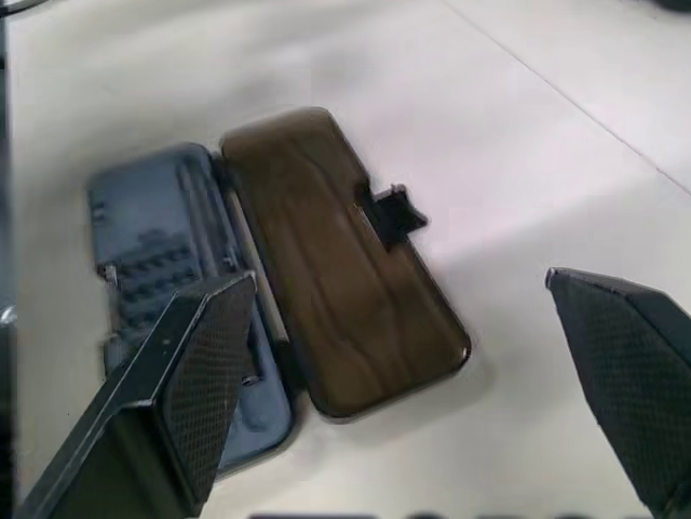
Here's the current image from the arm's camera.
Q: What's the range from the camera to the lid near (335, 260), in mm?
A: 234
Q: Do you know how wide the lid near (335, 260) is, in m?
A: 0.095
